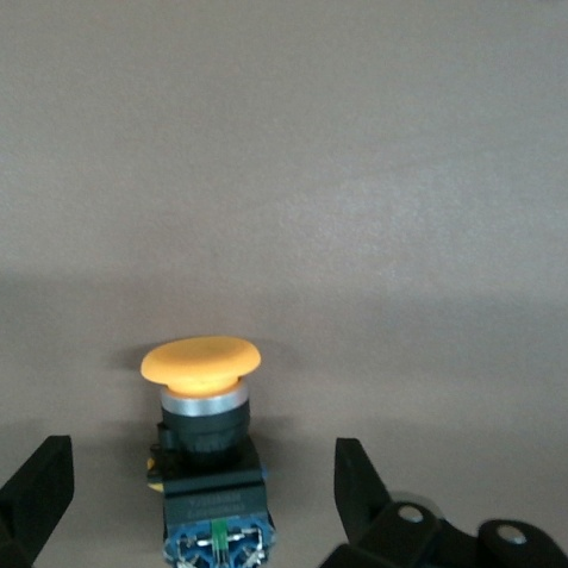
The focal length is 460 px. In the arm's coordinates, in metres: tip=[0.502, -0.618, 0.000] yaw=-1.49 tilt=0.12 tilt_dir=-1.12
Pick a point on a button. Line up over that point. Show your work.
Button: at (211, 470)
Where the gripper would land: (203, 465)
Offset right in the image: about 0.002 m
Offset up in the image: about 0.008 m
Image right, in the arm's axes = (cos(yaw), sin(yaw)) = (cos(-1.49), sin(-1.49)) = (0.081, -0.997)
Image up, in the arm's axes = (-sin(yaw), cos(yaw)) = (0.997, 0.081)
Move = offset right * image right + offset up * image up = 0.002 * (0.081, -0.997) + 0.008 * (0.997, 0.081) = (0.008, -0.001) m
New position = tip + move = (0.502, -0.618) + (0.008, -0.001) = (0.510, -0.619) m
Length of the move = sqrt(0.008^2 + (-0.001)^2) = 0.008 m
Lined up before the move (within 0.02 m)? 0.008 < 0.02, so yes
